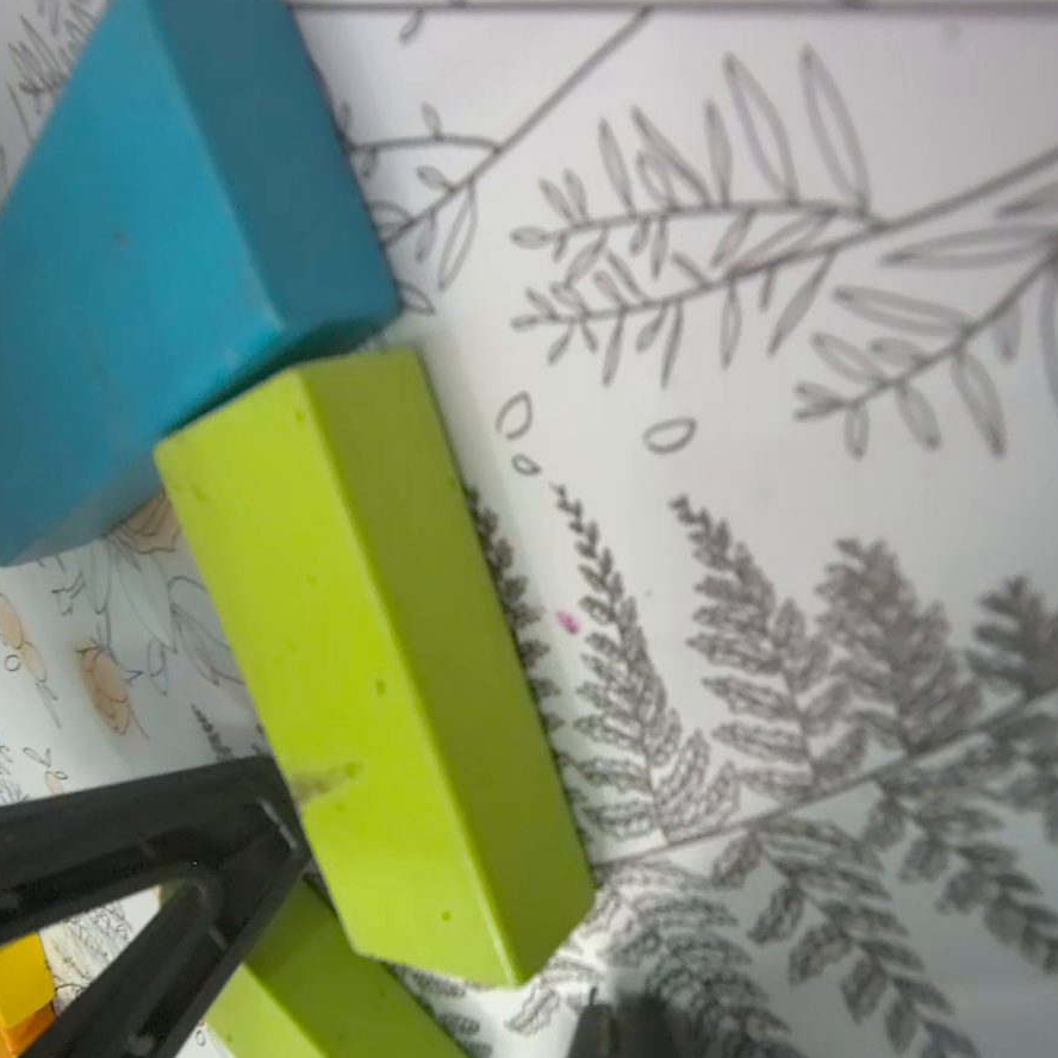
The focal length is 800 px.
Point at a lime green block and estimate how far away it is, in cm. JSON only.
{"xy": [315, 491], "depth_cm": 7.1}
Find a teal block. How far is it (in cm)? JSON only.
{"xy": [180, 259], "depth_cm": 7.2}
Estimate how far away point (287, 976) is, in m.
0.118
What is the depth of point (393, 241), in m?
0.077
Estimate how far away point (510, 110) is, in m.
0.066
